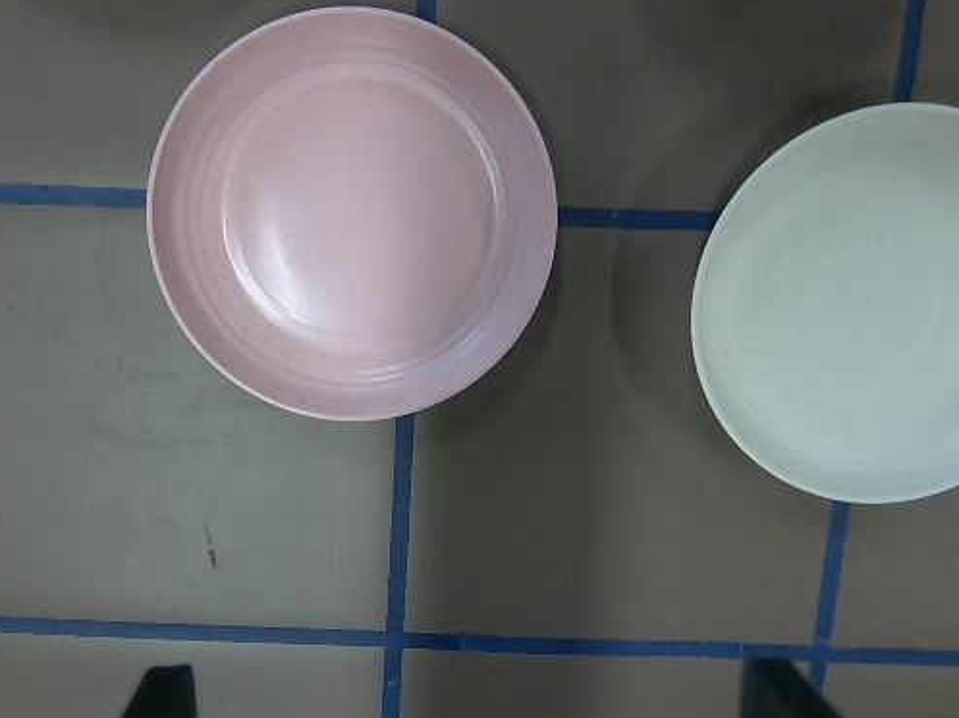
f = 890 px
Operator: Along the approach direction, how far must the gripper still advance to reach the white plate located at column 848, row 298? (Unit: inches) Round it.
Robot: about 12 in
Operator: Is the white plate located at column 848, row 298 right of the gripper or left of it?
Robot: right
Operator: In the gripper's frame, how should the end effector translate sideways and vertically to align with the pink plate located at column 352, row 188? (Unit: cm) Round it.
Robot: 3 cm left; 11 cm up
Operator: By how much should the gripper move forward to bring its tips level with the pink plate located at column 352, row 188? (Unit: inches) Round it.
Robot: about 12 in
